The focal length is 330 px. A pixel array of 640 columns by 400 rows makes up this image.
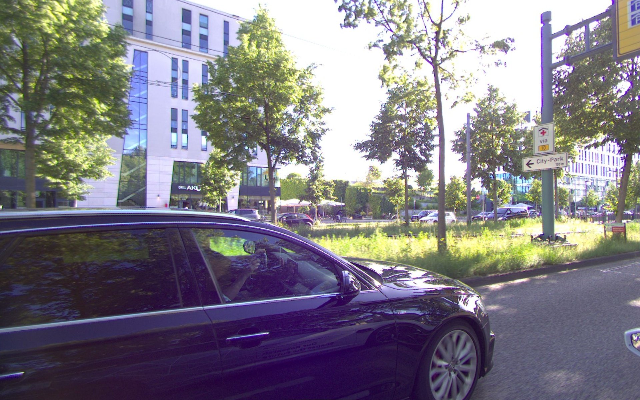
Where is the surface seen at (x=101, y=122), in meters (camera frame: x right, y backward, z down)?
(-9.11, -13.55, -3.17)

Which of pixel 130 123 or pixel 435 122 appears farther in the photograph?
pixel 130 123

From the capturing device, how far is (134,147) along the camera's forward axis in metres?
36.1

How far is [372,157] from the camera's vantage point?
20.3 m

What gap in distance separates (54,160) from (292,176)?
134ft

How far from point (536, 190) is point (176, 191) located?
53161 mm

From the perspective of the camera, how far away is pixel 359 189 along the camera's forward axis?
5962 centimetres

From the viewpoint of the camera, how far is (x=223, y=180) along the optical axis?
27.1 meters

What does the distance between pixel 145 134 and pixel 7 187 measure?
12843 millimetres

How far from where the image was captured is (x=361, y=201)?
195 ft

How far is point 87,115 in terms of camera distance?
13.9 metres

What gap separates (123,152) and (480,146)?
1426 inches

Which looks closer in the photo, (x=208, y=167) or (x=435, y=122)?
(x=435, y=122)

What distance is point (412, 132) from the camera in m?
22.1

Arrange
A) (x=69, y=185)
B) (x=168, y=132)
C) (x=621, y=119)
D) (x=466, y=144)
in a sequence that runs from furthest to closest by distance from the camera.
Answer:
(x=168, y=132) → (x=466, y=144) → (x=69, y=185) → (x=621, y=119)

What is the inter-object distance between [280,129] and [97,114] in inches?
336

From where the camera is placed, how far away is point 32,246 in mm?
12381

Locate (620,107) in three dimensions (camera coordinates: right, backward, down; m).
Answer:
(9.49, -10.45, -2.91)

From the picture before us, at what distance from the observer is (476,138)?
1083 inches

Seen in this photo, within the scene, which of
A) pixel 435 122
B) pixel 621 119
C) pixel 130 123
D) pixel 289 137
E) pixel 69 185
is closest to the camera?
pixel 435 122

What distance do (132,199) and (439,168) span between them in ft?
121

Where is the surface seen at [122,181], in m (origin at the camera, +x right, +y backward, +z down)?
(-21.64, -35.48, -2.12)

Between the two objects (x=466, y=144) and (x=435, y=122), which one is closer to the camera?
(x=435, y=122)
